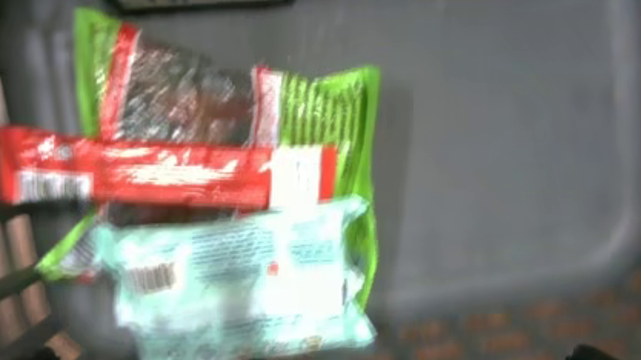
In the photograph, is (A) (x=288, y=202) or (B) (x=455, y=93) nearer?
(A) (x=288, y=202)

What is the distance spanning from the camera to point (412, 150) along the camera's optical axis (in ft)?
0.962

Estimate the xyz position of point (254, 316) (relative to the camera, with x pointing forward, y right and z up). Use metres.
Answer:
(0.242, -0.032, -0.067)

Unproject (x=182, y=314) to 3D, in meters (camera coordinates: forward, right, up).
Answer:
(0.236, -0.066, -0.064)

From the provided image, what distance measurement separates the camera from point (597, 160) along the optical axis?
0.306 meters

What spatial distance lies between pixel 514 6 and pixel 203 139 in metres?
0.195

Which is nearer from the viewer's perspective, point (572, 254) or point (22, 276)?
point (22, 276)

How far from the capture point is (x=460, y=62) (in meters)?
0.294

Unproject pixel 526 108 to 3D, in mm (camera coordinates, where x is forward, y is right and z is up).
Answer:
(300, 123, 42)

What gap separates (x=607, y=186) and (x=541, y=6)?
116 millimetres

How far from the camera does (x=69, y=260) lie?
250 mm

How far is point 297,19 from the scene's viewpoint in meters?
0.282

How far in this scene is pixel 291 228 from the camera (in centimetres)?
24.1

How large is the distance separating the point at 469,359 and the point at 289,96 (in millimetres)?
156

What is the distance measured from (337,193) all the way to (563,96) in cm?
15.6

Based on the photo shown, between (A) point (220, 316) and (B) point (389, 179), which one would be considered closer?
(A) point (220, 316)

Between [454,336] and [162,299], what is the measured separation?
0.150 meters

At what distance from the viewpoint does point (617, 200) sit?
1.009 feet

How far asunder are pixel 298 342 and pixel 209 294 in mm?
51

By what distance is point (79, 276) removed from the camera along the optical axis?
0.846ft

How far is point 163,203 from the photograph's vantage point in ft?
0.796
